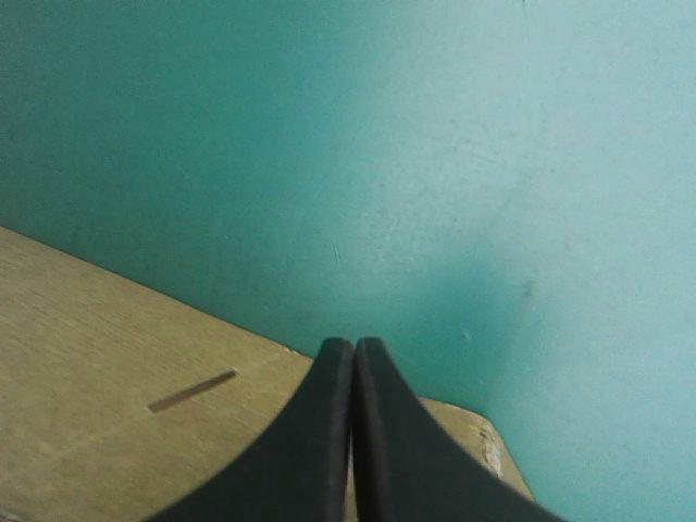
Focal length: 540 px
How far is the surface at (38, 163) from me, looking through this camera? [millimeters] A rough figure will do.
roughly 328 mm
Of the two, the surface at (603, 186) and the surface at (288, 45), which is closest to the camera?
the surface at (603, 186)
Is the surface at (305, 157) nearer to the point the photo was taken from than the surface at (636, 281)? True or false?
false
